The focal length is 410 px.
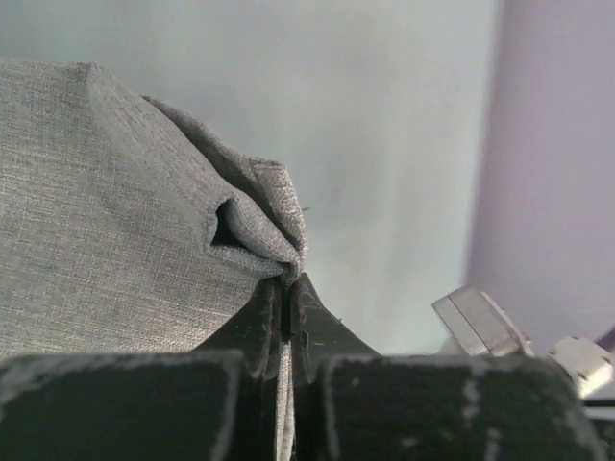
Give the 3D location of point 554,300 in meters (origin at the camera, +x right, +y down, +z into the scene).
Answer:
(0.370, 0.104, 0.626)

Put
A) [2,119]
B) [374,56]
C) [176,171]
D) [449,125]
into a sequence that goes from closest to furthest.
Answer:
1. [176,171]
2. [2,119]
3. [374,56]
4. [449,125]

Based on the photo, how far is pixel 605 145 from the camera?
0.560m

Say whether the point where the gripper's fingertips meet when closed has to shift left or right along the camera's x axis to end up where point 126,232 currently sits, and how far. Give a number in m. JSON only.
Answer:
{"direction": "left", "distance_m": 0.068}

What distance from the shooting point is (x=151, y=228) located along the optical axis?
165mm

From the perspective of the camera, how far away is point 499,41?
619 millimetres

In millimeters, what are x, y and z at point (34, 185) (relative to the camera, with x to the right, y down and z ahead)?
(-111, -18, 163)

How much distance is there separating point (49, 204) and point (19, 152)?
2.3 cm

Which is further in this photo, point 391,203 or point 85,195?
point 391,203

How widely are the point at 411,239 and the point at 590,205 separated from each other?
0.259 meters

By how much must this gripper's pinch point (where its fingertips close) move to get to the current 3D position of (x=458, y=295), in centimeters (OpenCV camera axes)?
(8.1, 1.4, 5.7)

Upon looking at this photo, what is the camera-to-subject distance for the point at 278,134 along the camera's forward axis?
0.375 meters

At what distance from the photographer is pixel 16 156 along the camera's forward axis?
0.160 meters

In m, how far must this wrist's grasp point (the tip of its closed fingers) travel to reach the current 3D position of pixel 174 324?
0.056

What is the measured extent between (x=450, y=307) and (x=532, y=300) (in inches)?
20.92

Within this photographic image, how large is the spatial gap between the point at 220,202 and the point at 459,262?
60.2 centimetres

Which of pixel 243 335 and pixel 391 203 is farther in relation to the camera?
pixel 391 203

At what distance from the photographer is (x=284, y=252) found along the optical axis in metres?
0.127

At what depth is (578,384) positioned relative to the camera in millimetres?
172

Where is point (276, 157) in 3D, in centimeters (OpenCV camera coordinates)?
(-2.9, -6.7, 37.7)

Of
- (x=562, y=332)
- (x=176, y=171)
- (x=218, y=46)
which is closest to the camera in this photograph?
(x=176, y=171)

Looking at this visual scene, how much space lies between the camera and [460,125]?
1.923ft

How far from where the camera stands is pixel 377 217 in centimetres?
49.5

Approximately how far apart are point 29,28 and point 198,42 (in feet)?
0.365

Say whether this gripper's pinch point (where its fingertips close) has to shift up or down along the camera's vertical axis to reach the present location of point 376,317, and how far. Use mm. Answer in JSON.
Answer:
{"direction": "down", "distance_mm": 93}

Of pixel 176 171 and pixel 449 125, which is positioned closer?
pixel 176 171

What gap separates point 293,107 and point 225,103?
0.237 ft
